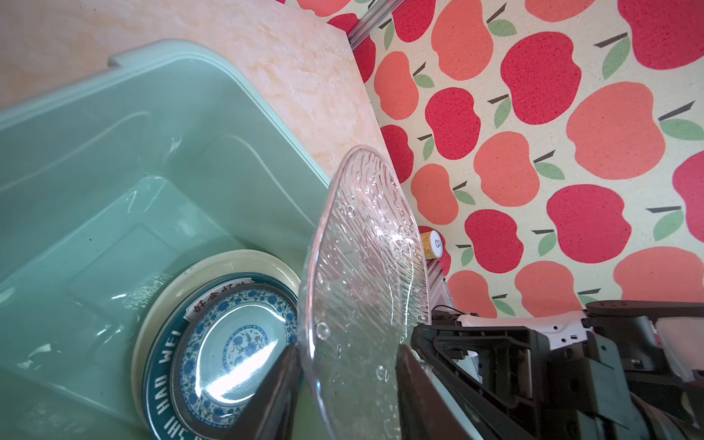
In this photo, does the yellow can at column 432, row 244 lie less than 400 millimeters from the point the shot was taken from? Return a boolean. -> False
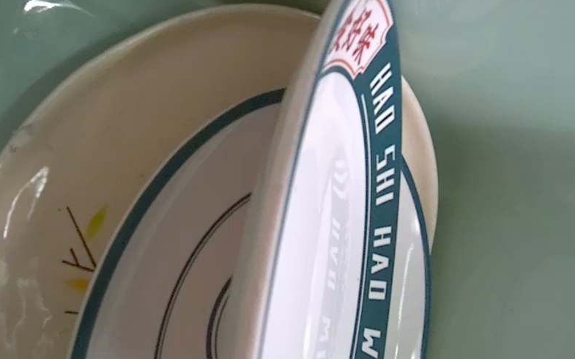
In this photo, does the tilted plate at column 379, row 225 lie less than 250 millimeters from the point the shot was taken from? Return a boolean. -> True
